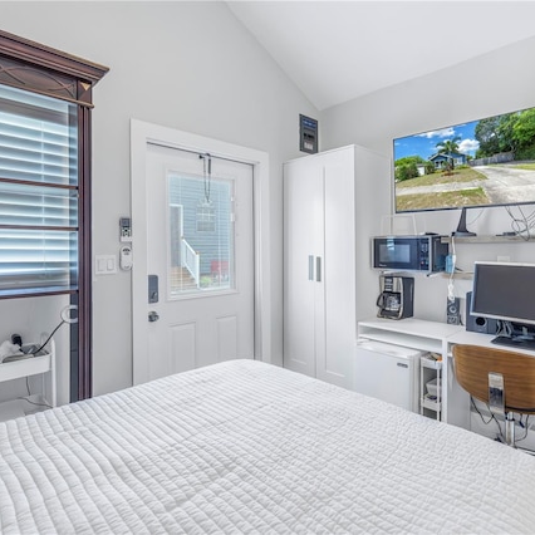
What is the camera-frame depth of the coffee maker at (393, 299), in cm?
296.9
